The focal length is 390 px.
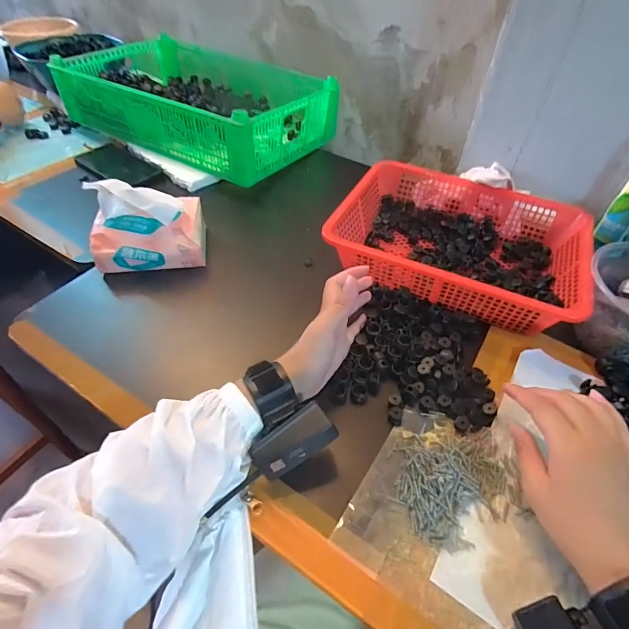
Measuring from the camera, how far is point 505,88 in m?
0.559

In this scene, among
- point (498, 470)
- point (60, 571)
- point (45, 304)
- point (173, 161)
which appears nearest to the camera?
point (60, 571)

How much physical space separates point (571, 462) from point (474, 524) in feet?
0.312

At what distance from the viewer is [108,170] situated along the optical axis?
0.779 meters

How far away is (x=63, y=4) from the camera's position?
3.560 ft

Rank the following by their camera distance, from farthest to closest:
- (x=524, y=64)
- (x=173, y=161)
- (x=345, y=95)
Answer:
1. (x=345, y=95)
2. (x=173, y=161)
3. (x=524, y=64)

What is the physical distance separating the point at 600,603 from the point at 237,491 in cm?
25.7

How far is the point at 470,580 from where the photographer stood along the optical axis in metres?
0.299

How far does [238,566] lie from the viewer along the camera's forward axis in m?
0.309

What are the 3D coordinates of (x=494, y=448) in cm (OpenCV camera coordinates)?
(16.9, 12.6, 36.9)

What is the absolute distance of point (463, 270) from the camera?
1.725 ft

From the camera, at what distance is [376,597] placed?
0.952ft

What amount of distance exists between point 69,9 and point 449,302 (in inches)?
52.11

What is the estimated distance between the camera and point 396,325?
451 millimetres

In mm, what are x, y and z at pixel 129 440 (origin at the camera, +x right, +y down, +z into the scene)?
(-141, 96, 299)

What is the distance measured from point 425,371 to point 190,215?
358 millimetres

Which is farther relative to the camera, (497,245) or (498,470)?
(497,245)

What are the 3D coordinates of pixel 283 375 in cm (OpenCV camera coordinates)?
(-2.7, 5.4, 34.7)

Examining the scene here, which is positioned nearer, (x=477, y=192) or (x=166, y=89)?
(x=477, y=192)

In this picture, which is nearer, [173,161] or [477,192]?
[477,192]

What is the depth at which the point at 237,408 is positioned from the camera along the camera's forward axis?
0.333m

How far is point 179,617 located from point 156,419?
5.88 inches

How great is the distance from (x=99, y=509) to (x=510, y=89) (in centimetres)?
68.4
